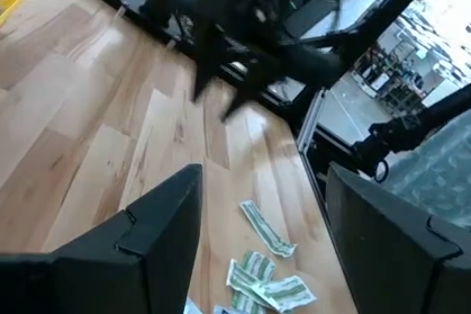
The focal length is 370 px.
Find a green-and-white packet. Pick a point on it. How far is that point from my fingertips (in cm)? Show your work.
Where the fingertips would meet: at (267, 188), depth: about 11.0 cm
Green-and-white packet: at (282, 249), depth: about 43.9 cm
Ahead = object depth - fingertip depth = 43.9 - 11.0 = 32.9 cm
Right of the fingertips: about 4.9 cm
Down from the fingertips: about 13.0 cm
Straight-line distance = sqrt(ahead^2 + right^2 + down^2) = sqrt(32.9^2 + 4.9^2 + 13.0^2) = 35.7 cm
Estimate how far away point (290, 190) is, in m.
0.57
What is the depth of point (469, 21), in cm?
362.1
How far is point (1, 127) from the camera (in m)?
0.31
